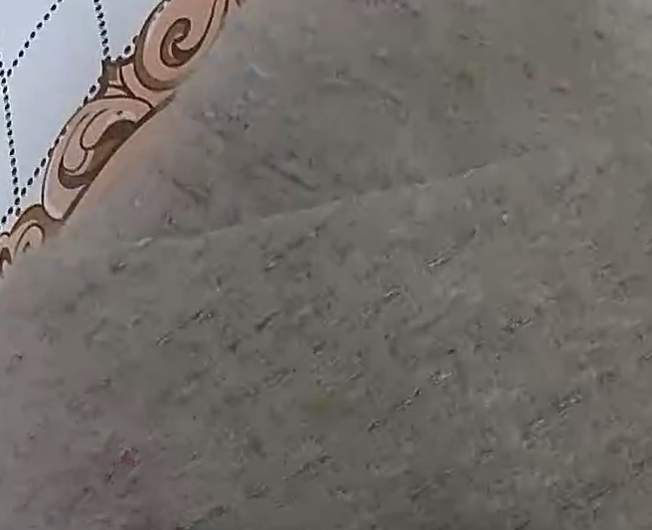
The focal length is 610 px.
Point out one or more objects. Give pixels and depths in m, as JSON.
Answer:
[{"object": "sweater", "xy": [516, 326], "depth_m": 0.093}]

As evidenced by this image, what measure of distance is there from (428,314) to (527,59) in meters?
0.050

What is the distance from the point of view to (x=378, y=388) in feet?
0.329

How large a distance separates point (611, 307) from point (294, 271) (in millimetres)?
53

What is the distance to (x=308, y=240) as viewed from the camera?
104mm

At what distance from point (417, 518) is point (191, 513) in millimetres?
44

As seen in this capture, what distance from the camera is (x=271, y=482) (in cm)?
10.6

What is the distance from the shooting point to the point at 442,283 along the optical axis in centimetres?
9.7

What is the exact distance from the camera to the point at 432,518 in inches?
3.86

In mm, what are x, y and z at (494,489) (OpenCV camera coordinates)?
(28, 36, 94)

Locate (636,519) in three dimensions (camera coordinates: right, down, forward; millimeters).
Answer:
(53, 40, 86)

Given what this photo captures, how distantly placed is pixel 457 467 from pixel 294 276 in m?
0.042

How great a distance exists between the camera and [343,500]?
10.3 centimetres

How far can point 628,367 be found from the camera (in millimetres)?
88

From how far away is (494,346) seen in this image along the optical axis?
9.4cm
